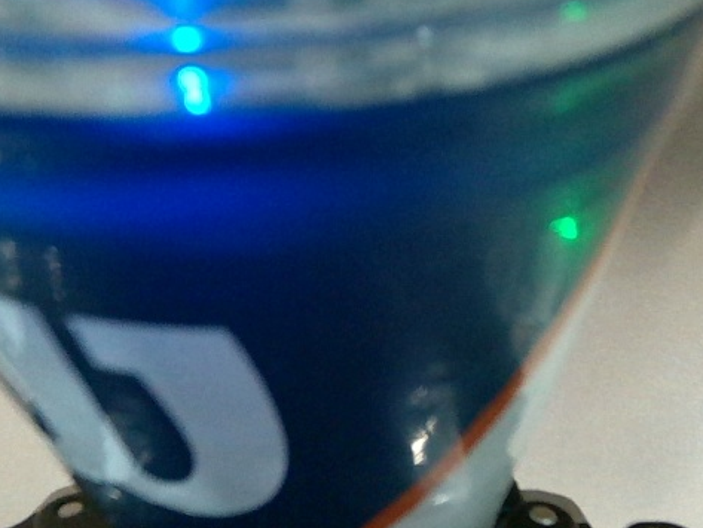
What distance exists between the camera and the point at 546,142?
110mm

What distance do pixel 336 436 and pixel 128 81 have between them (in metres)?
0.070

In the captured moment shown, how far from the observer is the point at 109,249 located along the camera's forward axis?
9.5cm

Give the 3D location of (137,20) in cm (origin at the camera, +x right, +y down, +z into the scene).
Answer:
(-3.7, -4.2, 9.9)

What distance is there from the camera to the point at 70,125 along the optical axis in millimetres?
101

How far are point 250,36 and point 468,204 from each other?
5.0cm

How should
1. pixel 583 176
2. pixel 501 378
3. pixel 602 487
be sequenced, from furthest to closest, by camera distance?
pixel 602 487 > pixel 501 378 > pixel 583 176

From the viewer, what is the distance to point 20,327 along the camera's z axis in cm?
10.8

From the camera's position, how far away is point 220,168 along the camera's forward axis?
0.095 metres

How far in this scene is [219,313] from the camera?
88 mm

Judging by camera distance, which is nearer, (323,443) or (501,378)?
(323,443)

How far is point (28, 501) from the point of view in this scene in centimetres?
22.7

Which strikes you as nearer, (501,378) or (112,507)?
(112,507)

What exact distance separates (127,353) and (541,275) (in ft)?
0.297

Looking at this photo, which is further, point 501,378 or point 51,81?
point 501,378

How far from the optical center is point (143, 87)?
3.96 inches

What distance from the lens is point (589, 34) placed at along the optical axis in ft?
0.327

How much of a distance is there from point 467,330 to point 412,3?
2.60 inches

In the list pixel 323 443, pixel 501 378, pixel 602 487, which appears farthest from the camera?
pixel 602 487

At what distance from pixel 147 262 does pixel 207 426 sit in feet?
0.090

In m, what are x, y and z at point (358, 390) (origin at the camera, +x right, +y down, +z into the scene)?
(0.001, 0.020, 0.092)

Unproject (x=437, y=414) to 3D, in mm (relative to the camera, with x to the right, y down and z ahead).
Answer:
(16, 28, 107)

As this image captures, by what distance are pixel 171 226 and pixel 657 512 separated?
9.80 inches
